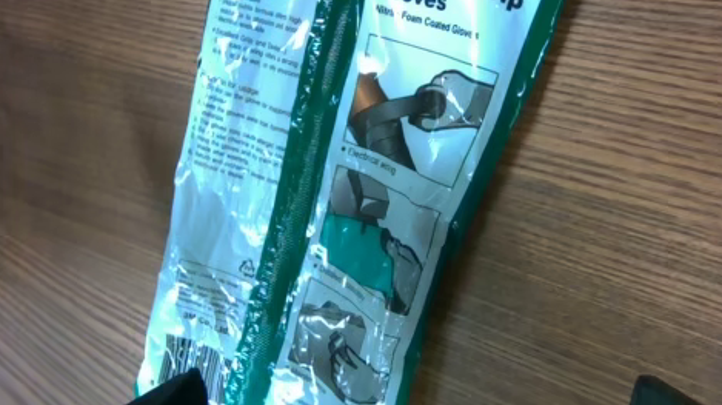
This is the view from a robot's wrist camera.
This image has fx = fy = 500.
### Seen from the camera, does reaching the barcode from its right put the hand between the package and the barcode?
Yes

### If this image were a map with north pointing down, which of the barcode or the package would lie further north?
The barcode

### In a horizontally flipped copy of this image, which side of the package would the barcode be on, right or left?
Right

